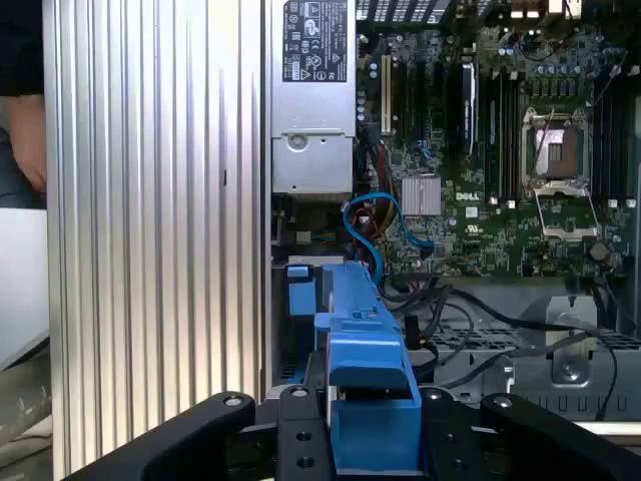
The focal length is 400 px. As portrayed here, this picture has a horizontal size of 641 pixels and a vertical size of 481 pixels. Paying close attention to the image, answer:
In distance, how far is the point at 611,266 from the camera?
0.453 m

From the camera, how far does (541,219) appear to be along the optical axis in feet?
1.481

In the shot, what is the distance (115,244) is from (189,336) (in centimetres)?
13.9

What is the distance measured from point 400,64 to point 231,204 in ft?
0.817

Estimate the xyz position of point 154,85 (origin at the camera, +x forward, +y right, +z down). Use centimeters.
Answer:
(46.3, -19.4, -18.8)

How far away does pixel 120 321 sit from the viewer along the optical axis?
467 mm

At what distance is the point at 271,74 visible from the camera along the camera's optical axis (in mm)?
304

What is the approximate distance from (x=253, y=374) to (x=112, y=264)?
0.696 ft

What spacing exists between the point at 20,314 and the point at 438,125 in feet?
2.007

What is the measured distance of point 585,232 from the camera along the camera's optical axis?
45.1 centimetres

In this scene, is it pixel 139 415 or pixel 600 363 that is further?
pixel 139 415

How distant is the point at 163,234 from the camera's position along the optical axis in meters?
0.465

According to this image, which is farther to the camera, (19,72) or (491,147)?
(19,72)

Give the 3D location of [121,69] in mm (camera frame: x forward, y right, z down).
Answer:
(462, -233, -207)

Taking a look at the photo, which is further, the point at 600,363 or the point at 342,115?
the point at 600,363

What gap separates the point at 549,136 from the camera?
449 mm

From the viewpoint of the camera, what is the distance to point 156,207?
18.37 inches

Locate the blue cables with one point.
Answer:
[377,258]
